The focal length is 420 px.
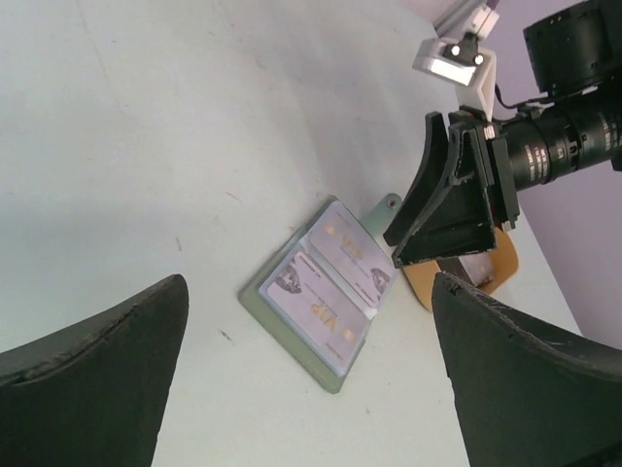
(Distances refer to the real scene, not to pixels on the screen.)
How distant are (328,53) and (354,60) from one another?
0.054m

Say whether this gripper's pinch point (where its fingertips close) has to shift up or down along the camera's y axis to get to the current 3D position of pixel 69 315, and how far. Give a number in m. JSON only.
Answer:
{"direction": "down", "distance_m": 0.028}

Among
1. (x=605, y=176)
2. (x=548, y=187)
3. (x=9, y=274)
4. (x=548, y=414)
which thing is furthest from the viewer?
(x=548, y=187)

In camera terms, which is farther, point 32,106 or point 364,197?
point 364,197

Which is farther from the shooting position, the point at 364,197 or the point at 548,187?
the point at 548,187

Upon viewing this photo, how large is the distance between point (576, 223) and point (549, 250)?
2.56 inches

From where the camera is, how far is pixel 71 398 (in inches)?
3.07

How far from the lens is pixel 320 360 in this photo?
310 mm

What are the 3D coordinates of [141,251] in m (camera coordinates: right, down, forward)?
(-0.111, 0.012, 0.272)

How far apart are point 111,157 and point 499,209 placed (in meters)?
0.288

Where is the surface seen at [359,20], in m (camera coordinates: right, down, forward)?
(0.073, -0.323, 0.632)

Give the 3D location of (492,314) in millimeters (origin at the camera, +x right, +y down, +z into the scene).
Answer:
(45, 20, 103)

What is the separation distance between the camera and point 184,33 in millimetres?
385

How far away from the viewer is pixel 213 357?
0.272 metres

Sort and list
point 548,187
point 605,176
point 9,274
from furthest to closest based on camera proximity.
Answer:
point 548,187
point 605,176
point 9,274

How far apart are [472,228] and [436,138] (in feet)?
0.274

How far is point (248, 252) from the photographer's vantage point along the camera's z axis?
1.065 ft

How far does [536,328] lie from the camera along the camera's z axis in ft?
0.305

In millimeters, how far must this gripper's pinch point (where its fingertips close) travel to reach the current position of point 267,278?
168

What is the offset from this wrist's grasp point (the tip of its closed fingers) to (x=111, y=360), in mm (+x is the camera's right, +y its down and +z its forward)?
(-44, 10, -56)

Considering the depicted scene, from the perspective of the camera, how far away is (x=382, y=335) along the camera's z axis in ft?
1.232

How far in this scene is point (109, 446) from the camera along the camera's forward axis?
0.092 meters

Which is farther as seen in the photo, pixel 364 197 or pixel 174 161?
pixel 364 197

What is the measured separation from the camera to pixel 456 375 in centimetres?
12.5

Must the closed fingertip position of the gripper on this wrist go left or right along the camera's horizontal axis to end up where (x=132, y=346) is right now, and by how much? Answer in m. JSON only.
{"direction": "left", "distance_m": 0.044}

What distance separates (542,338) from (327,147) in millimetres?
376

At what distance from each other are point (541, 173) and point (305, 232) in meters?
0.194
